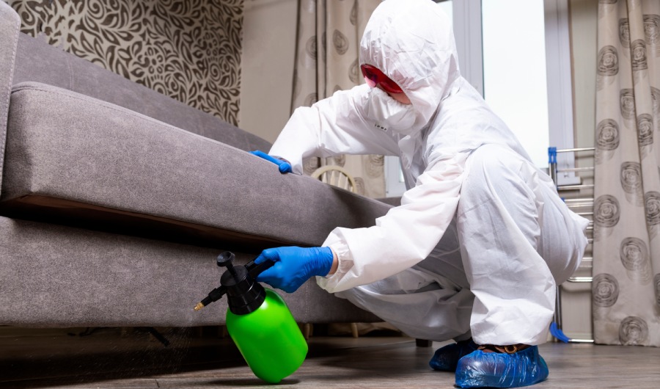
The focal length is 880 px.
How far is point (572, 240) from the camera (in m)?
2.397
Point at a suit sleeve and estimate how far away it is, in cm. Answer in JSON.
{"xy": [399, 230], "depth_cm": 205.9}
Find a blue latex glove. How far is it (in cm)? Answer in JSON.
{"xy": [294, 266], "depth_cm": 193.7}
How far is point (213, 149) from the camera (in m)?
2.181
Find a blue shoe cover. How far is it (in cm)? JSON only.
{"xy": [501, 369], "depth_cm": 201.4}
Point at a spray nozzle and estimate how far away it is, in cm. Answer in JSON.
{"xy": [237, 285], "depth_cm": 189.8}
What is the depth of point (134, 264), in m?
2.020
